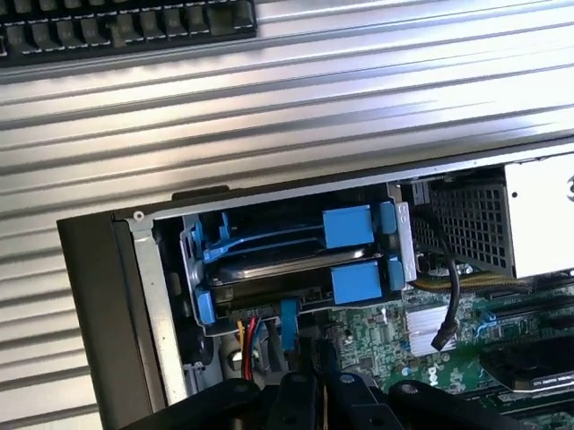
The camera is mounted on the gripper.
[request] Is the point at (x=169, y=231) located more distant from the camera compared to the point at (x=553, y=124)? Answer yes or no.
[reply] No.
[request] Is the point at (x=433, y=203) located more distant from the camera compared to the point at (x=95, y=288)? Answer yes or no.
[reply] Yes.
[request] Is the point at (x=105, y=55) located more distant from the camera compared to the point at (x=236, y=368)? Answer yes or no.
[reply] Yes.
